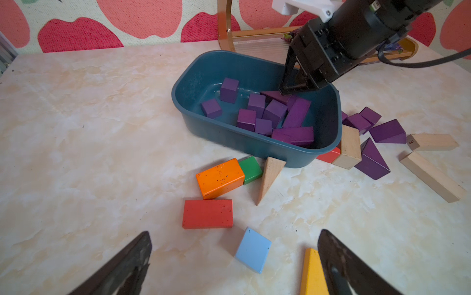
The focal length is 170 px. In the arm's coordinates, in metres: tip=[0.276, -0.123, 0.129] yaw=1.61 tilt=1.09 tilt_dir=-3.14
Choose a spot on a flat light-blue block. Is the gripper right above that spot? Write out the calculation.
Flat light-blue block: pixel (254, 250)
Going straight down, the gripper lands at: (226, 254)
Error right in the picture ≈ 0.027 m
Error up in the picture ≈ 0.002 m
Picture right, in the arm's axes = (cos(yaw), sin(yaw)) = (cos(1.61), sin(1.61)) = (-0.039, 0.999)
Picture up, in the arm's axes = (-sin(yaw), cos(yaw)) = (-0.999, -0.039)
Move = error right × picture right + error up × picture up = 0.027 × (-0.039, 0.999) + 0.002 × (-0.999, -0.039) = (-0.003, 0.027) m
New position = tip + move = (0.276, -0.123) + (-0.003, 0.027) = (0.273, -0.096) m
Distance to move = √((-0.003)² + 0.027²) = 0.027 m
Lined up (within 0.02 m)? 0.027 ≥ 0.02, so no
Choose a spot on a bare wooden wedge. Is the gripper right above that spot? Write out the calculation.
Bare wooden wedge: pixel (269, 176)
Going straight down, the gripper lands at: (226, 254)
Error right in the picture ≈ 0.053 m
Error up in the picture ≈ 0.079 m
Picture right, in the arm's axes = (cos(yaw), sin(yaw)) = (cos(1.61), sin(1.61)) = (-0.039, 0.999)
Picture up, in the arm's axes = (-sin(yaw), cos(yaw)) = (-0.999, -0.039)
Move = error right × picture right + error up × picture up = 0.053 × (-0.039, 0.999) + 0.079 × (-0.999, -0.039) = (-0.081, 0.050) m
New position = tip + move = (0.276, -0.123) + (-0.081, 0.050) = (0.195, -0.073) m
Distance to move = √((-0.081)² + 0.050²) = 0.095 m
Lined up (within 0.02 m)? 0.095 ≥ 0.02, so no
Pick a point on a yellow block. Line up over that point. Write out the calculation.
Yellow block: pixel (312, 273)
Going straight down, the gripper lands at: (226, 254)
Error right in the picture ≈ 0.089 m
Error up in the picture ≈ -0.018 m
Picture right, in the arm's axes = (cos(yaw), sin(yaw)) = (cos(1.61), sin(1.61)) = (-0.039, 0.999)
Picture up, in the arm's axes = (-sin(yaw), cos(yaw)) = (-0.999, -0.039)
Move = error right × picture right + error up × picture up = 0.089 × (-0.039, 0.999) + (-0.018) × (-0.999, -0.039) = (0.015, 0.090) m
New position = tip + move = (0.276, -0.123) + (0.015, 0.090) = (0.291, -0.033) m
Distance to move = √(0.015² + 0.090²) = 0.091 m
Lined up to begin with (within 0.02 m)? 0.091 ≥ 0.02, so no
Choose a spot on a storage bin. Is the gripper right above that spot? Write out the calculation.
Storage bin: pixel (242, 144)
Going straight down, the gripper lands at: (226, 254)
Error right in the picture ≈ 0.020 m
Error up in the picture ≈ 0.124 m
Picture right, in the arm's axes = (cos(yaw), sin(yaw)) = (cos(1.61), sin(1.61)) = (-0.039, 0.999)
Picture up, in the arm's axes = (-sin(yaw), cos(yaw)) = (-0.999, -0.039)
Move = error right × picture right + error up × picture up = 0.020 × (-0.039, 0.999) + 0.124 × (-0.999, -0.039) = (-0.125, 0.015) m
New position = tip + move = (0.276, -0.123) + (-0.125, 0.015) = (0.151, -0.108) m
Distance to move = √((-0.125)² + 0.015²) = 0.126 m
Lined up (within 0.02 m)? 0.126 ≥ 0.02, so no
